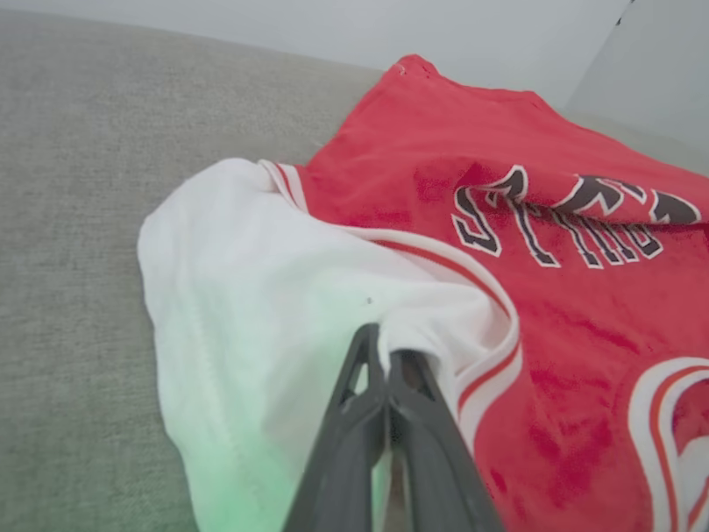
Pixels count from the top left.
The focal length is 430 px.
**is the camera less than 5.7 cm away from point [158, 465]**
no

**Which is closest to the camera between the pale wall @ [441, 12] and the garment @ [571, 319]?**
garment

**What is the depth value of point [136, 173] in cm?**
18.4

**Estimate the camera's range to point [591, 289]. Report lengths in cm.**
20.7

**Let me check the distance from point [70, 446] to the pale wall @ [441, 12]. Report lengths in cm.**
59.7

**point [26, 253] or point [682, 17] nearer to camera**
point [26, 253]

